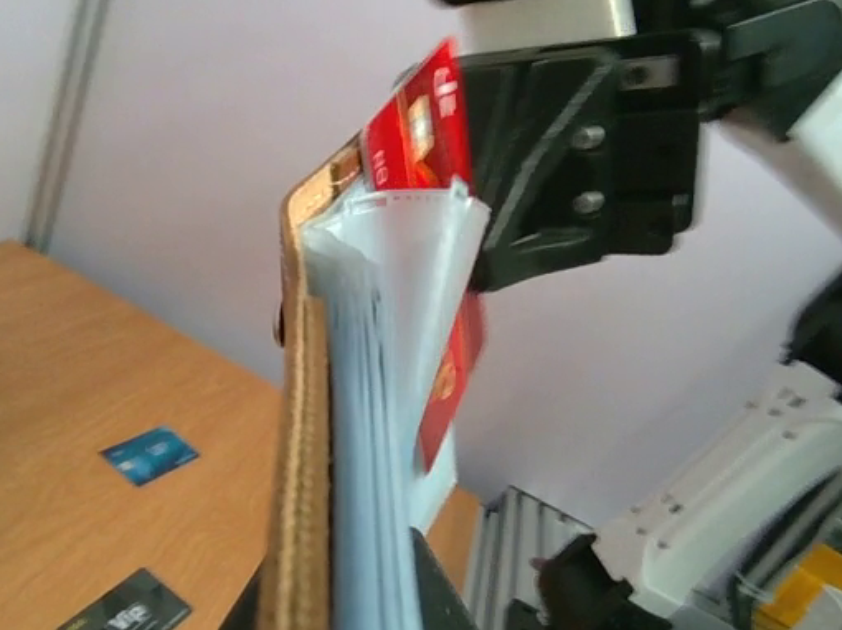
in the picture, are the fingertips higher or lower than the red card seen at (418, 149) lower
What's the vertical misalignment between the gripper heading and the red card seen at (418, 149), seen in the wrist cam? up: 4.9 cm
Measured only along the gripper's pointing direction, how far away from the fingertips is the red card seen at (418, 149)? 6.2 cm
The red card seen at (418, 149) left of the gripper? no
